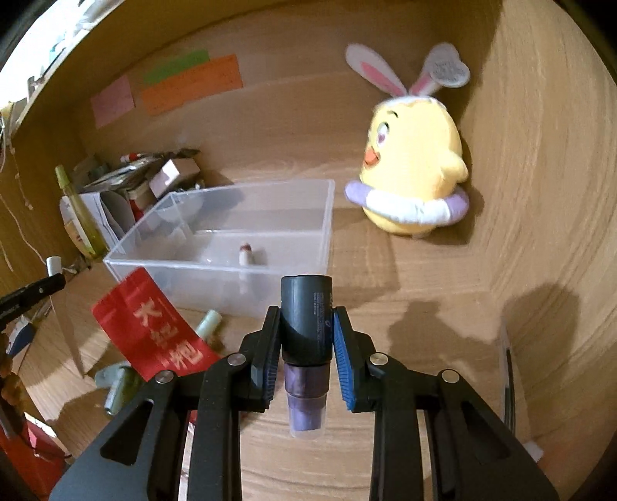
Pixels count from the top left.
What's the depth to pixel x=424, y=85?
0.209 m

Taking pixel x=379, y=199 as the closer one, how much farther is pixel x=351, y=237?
0.079 m

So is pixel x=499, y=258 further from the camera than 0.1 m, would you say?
Yes

